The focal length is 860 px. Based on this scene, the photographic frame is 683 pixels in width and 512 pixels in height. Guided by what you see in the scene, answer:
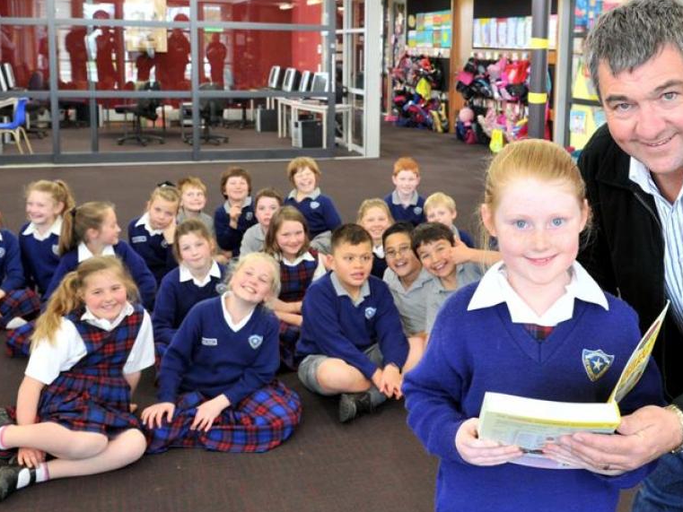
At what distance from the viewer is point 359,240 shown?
148 inches

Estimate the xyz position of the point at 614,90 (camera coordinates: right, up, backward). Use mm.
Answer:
(460, 280, -1437)

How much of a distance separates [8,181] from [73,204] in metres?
5.23

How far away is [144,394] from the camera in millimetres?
3862

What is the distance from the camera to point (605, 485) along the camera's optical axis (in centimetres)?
153

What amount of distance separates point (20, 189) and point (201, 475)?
689 centimetres

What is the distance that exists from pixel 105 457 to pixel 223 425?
1.53 feet

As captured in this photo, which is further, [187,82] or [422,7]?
[422,7]

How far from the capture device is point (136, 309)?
3322 millimetres

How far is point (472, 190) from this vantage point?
9.29 meters

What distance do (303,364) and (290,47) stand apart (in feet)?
28.1

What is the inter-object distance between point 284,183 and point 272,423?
256 inches

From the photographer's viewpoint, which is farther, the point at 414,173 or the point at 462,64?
the point at 462,64

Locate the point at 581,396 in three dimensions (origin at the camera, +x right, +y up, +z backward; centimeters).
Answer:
(41, -24, -147)

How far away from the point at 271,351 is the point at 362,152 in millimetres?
8834

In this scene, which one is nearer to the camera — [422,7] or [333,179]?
[333,179]

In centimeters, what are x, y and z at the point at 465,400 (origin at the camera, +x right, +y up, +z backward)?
(22, -26, -153)

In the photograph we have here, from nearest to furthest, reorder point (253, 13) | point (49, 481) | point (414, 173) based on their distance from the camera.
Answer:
point (49, 481)
point (414, 173)
point (253, 13)

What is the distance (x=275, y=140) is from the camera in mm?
12320

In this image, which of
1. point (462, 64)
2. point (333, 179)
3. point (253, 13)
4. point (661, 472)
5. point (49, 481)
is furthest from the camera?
point (462, 64)

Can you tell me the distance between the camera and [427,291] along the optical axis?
4.17 m

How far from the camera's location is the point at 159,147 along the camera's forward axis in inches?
468

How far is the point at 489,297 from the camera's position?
59.1 inches
